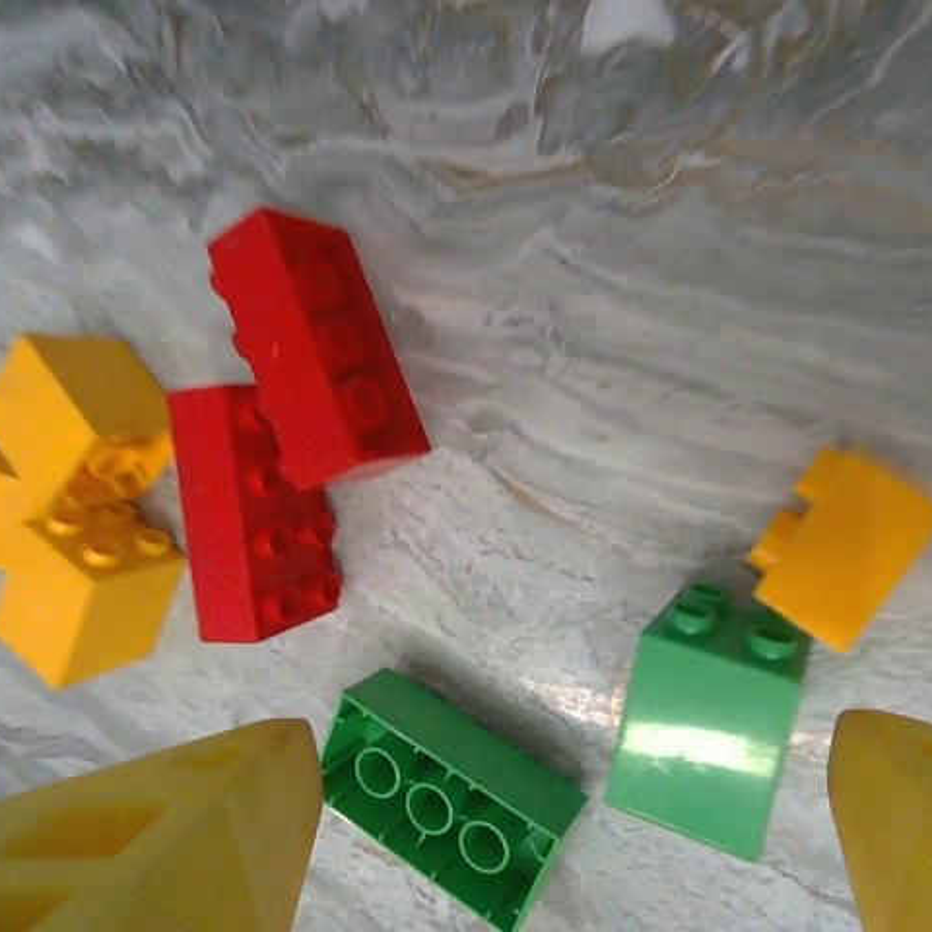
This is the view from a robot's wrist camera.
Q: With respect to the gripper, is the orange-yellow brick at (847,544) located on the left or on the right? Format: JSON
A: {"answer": "right"}
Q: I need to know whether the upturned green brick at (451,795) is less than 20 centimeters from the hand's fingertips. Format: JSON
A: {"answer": true}
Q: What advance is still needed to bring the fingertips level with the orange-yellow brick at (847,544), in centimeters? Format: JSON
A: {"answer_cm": 4.4}
